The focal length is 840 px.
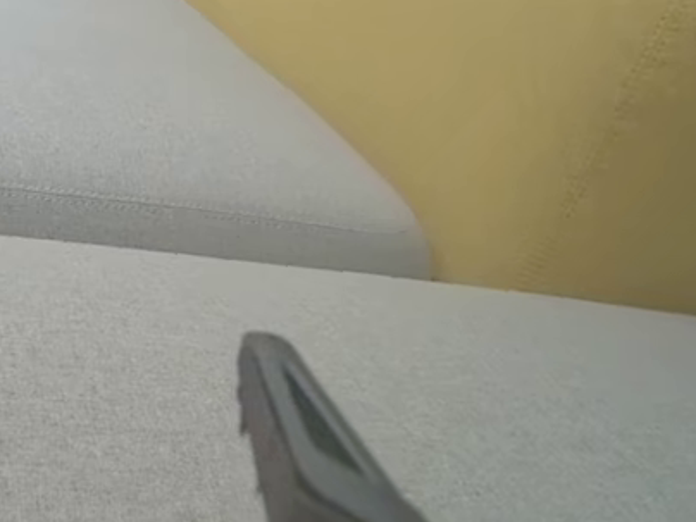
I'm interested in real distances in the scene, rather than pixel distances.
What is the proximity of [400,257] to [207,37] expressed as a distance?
1.727 ft

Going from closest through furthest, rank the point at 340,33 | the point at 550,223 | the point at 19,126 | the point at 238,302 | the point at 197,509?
the point at 197,509 < the point at 238,302 < the point at 19,126 < the point at 550,223 < the point at 340,33

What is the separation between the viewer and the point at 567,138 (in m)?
0.779

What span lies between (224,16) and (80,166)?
33.62 inches

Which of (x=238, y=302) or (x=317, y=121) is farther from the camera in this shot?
(x=317, y=121)

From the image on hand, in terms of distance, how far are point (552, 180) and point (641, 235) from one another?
0.086 meters

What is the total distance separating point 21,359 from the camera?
1.123ft

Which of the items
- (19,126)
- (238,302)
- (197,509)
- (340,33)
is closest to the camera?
(197,509)

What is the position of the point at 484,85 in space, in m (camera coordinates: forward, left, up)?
(0.853, -0.117, 0.161)

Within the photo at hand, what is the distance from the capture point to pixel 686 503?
42.9 cm

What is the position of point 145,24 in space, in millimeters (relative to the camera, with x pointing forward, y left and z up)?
(1080, 254, 308)

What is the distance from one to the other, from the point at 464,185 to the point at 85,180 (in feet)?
1.202

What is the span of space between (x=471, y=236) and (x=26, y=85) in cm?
42.9

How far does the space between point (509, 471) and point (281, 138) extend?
20.00 inches

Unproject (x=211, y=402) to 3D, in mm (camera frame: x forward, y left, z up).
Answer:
(363, 57, -61)

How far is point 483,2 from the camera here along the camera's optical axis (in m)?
0.878

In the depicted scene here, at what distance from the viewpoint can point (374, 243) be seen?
0.789 metres

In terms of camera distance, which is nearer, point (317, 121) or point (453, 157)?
point (453, 157)

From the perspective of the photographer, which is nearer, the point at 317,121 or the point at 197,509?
the point at 197,509

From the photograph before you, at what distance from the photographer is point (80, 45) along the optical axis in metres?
0.885

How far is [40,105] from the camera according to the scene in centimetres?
69.6

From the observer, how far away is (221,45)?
1.153 meters

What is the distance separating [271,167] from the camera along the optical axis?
0.760 meters
